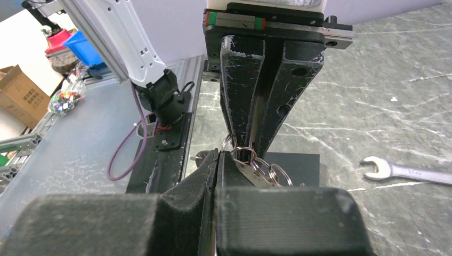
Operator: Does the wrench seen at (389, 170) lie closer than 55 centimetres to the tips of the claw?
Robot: Yes
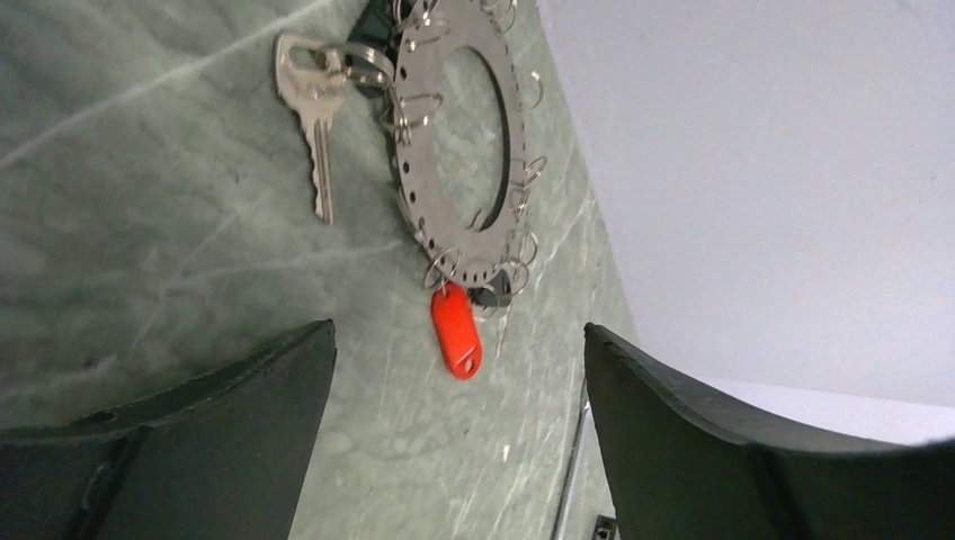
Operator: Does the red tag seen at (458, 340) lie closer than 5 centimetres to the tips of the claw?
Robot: No
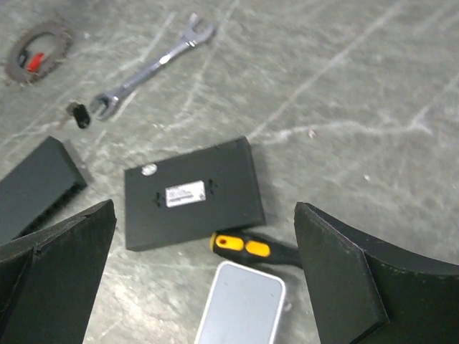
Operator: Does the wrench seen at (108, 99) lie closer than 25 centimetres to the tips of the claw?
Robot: No
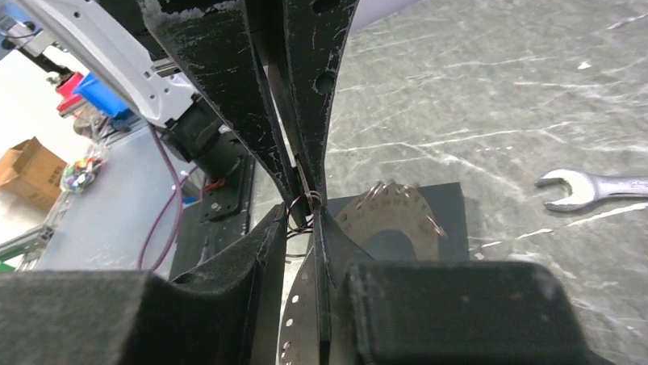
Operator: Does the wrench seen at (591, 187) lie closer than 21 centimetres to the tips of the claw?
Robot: No
